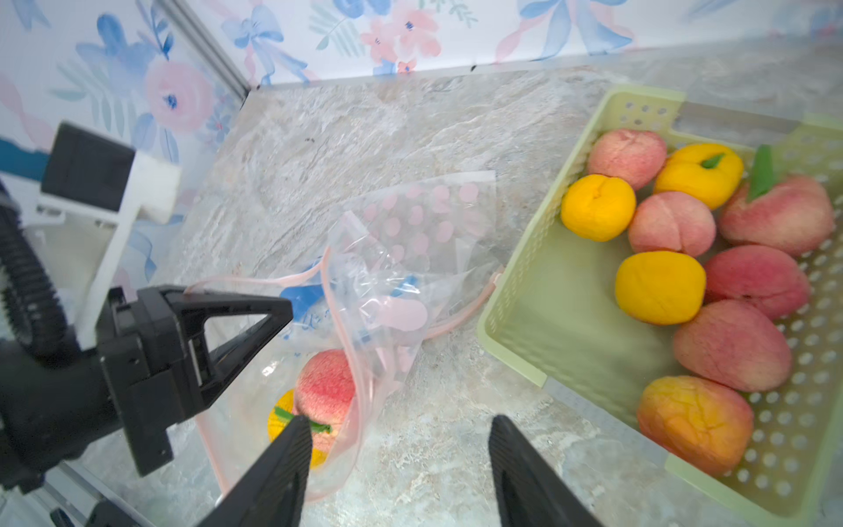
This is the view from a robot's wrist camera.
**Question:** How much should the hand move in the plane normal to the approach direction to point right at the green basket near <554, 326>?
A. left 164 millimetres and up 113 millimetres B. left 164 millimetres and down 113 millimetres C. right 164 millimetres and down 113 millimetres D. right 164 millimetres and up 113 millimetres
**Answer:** C

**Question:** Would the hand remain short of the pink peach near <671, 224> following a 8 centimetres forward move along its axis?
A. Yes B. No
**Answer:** A

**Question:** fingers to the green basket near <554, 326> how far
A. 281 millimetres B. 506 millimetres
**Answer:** A

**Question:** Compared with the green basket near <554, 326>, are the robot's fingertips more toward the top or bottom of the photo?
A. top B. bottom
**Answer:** B

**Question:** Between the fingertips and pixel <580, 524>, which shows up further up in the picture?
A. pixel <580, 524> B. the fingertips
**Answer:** B

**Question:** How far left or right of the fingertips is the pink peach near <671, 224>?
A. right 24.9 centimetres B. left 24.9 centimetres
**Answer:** A

